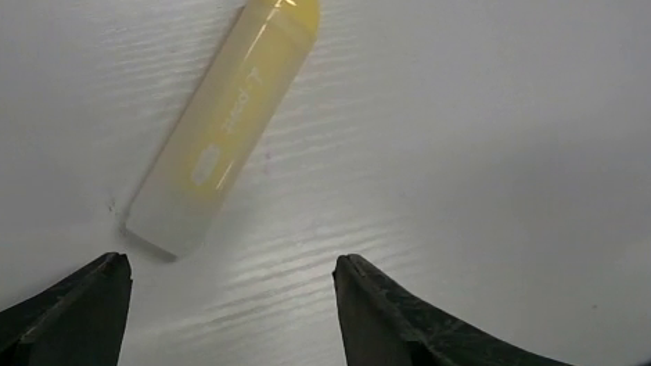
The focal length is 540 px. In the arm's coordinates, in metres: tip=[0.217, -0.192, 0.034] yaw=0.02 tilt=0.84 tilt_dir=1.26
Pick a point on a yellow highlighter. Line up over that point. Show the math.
Yellow highlighter: pixel (268, 45)
Going straight down, the gripper lands at: (208, 248)
Gap right in the image: about 0.016 m
Gap up in the image: about 0.062 m
Image right, in the arm's axes = (cos(yaw), sin(yaw)) = (cos(0.02), sin(0.02)) = (1.000, 0.020)
Image up, in the arm's axes = (-sin(yaw), cos(yaw)) = (-0.020, 1.000)
Move = gap right * image right + gap up * image up = 0.016 * (1.000, 0.020) + 0.062 * (-0.020, 1.000) = (0.015, 0.062) m
Goal = tip + move = (0.217, -0.192) + (0.015, 0.062) = (0.232, -0.130) m
Length of the move = sqrt(0.015^2 + 0.062^2) = 0.064 m
Lined up already (within 0.02 m)? 0.064 >= 0.02, so no
